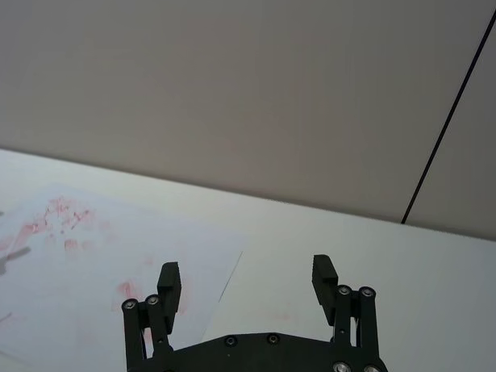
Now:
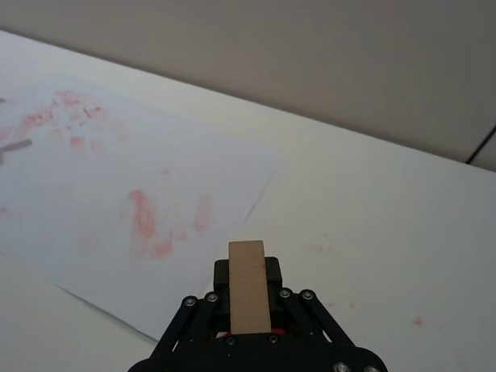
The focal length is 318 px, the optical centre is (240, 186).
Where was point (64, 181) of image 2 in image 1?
[60, 282]
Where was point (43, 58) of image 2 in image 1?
[35, 170]
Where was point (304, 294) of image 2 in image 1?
on the gripper
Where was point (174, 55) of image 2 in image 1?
[149, 157]
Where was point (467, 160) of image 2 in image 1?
[401, 221]
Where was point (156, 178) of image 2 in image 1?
[141, 270]
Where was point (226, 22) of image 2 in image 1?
[190, 131]
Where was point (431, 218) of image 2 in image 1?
[374, 276]
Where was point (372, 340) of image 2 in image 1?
out of view
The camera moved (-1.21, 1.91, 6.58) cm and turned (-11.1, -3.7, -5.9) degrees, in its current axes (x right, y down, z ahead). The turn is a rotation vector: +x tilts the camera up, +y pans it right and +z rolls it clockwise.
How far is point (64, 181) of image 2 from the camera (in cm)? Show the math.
Same point in image 1: (60, 282)
Lens distortion: small
With the camera's turn undone = (60, 282) rotated by (11.1, 3.7, 5.9) degrees = (86, 199)
Parallax in x = 86 - 64 = 22 px
Pixels from centre = 86 - 240 = -154 px
Depth = (focal length * move right - pixels from centre * move ahead) / parallax = (318 * (-1.21) - (-154) * 6.58) / 22 = (-384.78 - (-1013.32)) / 22 = 628.54 / 22 = 28.6 cm
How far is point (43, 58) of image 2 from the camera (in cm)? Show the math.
Same point in image 1: (35, 170)
Lens distortion: small
With the camera's turn undone = (35, 170) rotated by (11.1, 3.7, 5.9) degrees = (62, 89)
Parallax in y = 89 - 58 = 31 px
Pixels from centre = 89 - 186 = -97 px
Depth = (focal length * move down - pixels from centre * move ahead) / parallax = (318 * 1.91 - (-97) * 6.58) / 31 = (607.38 - (-638.26)) / 31 = 1245.64 / 31 = 40.2 cm
